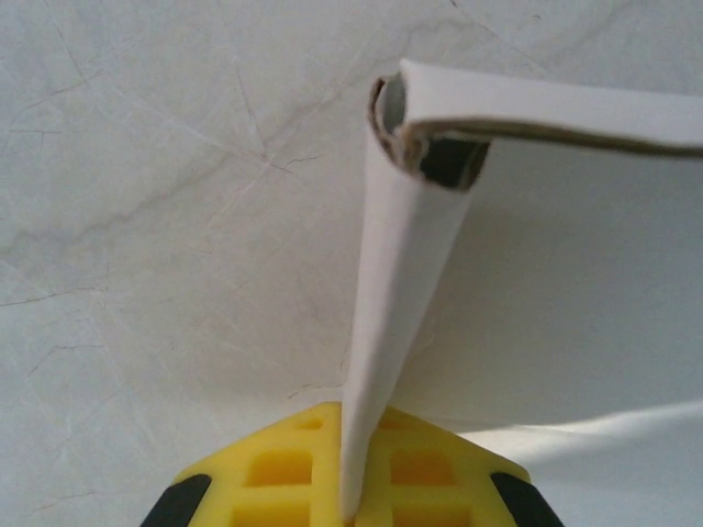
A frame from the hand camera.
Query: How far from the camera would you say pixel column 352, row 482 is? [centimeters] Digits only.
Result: 6.0
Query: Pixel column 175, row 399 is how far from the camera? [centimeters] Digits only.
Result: 12.0
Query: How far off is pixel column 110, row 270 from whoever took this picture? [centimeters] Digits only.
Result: 11.8
